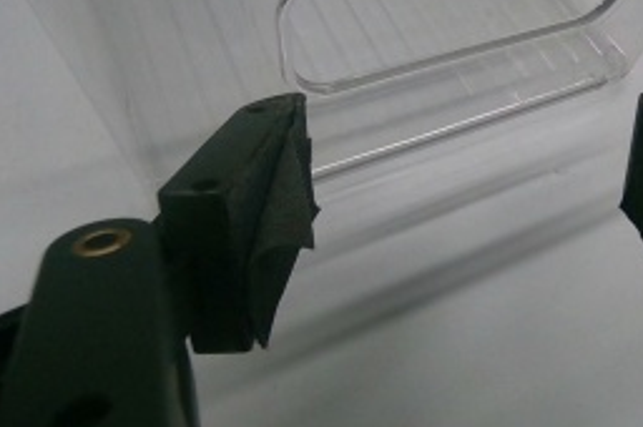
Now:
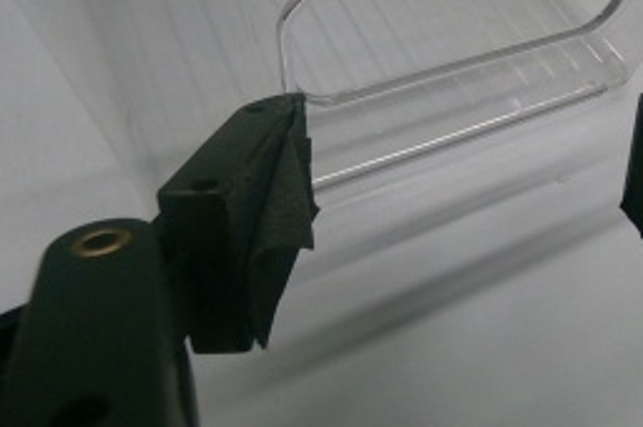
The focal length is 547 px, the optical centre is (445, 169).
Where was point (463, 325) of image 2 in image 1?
[460, 314]
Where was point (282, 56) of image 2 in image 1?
[281, 45]
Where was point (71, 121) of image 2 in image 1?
[70, 109]
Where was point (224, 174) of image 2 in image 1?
on the gripper
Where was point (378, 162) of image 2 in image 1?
[376, 152]
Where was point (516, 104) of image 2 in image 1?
[515, 95]
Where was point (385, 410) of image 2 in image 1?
[382, 398]
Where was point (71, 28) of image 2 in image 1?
[69, 12]
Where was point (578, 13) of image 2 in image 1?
[578, 6]
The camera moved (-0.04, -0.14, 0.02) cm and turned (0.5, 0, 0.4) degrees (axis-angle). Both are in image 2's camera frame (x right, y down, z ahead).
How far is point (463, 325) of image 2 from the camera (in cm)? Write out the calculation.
In image 1: (460, 314)
Lens distortion: small
With the camera's turn undone = (460, 314) rotated by (-0.5, 0, -0.4) degrees = (461, 319)
Disparity in y = 319 − 325 = -6 px, too small to triangulate
Estimated depth ≈ 13.9 cm
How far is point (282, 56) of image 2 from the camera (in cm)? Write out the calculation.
In image 1: (281, 45)
Lens distortion: small
With the camera's turn undone = (281, 45) rotated by (-0.5, 0, -0.4) degrees = (280, 51)
Disparity in y = 51 − 56 = -5 px, too small to triangulate
Estimated depth ≈ 10.0 cm
